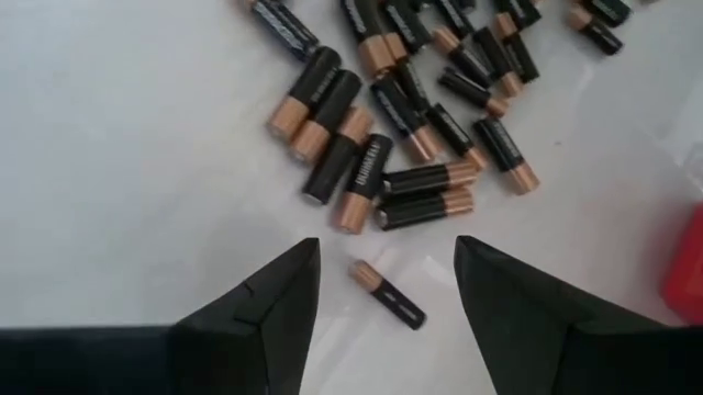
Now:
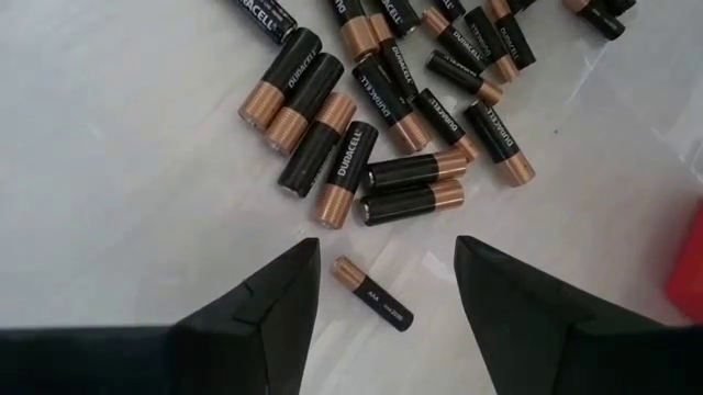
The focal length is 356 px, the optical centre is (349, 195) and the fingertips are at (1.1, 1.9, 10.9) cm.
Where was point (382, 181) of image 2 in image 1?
[398, 189]
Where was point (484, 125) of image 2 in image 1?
[492, 137]
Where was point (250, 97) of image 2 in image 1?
[277, 110]
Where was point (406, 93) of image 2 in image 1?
[420, 107]
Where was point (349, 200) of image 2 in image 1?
[368, 207]
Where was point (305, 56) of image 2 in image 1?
[327, 72]
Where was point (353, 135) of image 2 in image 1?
[370, 146]
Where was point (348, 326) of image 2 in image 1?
[363, 324]
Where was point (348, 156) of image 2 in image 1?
[367, 166]
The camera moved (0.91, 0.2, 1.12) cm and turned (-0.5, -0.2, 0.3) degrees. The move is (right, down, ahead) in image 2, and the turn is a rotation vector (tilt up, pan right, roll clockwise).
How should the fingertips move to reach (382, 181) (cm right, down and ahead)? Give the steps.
Match in image 1: (398, 189)
Lens distortion: small
With the camera's turn undone = (398, 189) rotated by (0.5, 0.2, -0.3) degrees = (399, 186)
Shift in x = 399 - 382 = 17 px
Pixels from centre = 399 - 349 = 50 px
Depth = (focal length × move right - pixels from centre × move ahead) / shift = (356 × 0.91 - 50 × 1.12) / 17 = (323.96 - 56) / 17 = 267.96 / 17 = 15.8 cm
Right of the camera = (x - centre x) × depth / focal length = (382 - 349) × 15.8 / 356 = 1.5 cm
Down from the camera = (y - centre y) × depth / focal length = (181 - 195) × 15.8 / 356 = -0.6 cm
Offset = (right, down, depth) - fingertips = (1.5, -0.6, 15.8) - (1.1, 1.9, 10.9) = (0.4, -2.5, 4.9) cm
Would closing now pinch that exact spot? no
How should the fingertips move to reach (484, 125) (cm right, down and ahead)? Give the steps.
Match in image 1: (492, 137)
Lens distortion: small
With the camera's turn undone = (492, 137) rotated by (0.5, 0.2, -0.3) degrees = (493, 133)
Shift in x = 493 - 484 = 9 px, too small to triangulate
Estimated depth ≈ 17.9 cm
Right of the camera = (x - centre x) × depth / focal length = (484 - 349) × 17.9 / 356 = 6.8 cm
Down from the camera = (y - centre y) × depth / focal length = (125 - 195) × 17.9 / 356 = -3.5 cm
Offset = (right, down, depth) - fingertips = (6.8, -3.5, 17.9) - (1.1, 1.9, 10.9) = (5.7, -5.4, 7.0) cm
Would closing now pinch that exact spot? no
